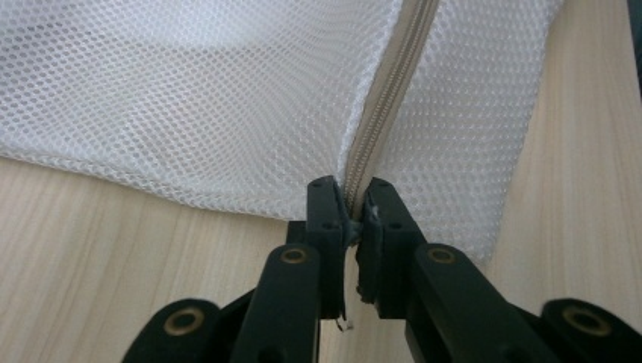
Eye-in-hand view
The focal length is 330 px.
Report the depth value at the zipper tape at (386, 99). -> approx. 97 millimetres
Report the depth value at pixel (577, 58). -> approx. 194 millimetres
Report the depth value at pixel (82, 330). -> approx. 146 millimetres
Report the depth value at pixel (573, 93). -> approx. 185 millimetres
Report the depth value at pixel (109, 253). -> approx. 157 millimetres
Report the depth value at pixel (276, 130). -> approx. 162 millimetres
